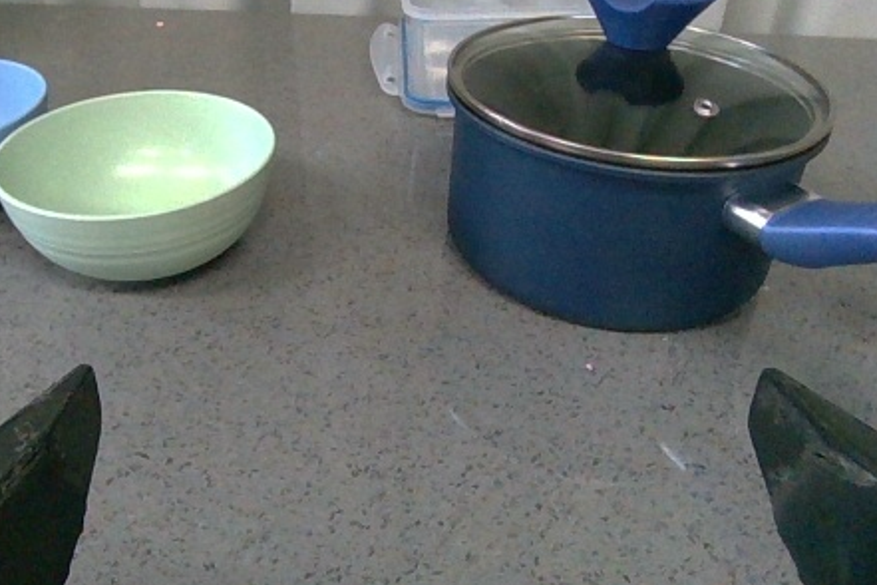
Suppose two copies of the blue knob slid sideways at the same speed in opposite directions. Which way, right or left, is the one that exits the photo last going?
left
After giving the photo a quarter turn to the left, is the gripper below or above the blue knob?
below
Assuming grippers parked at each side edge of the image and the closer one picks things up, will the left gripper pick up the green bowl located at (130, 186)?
yes
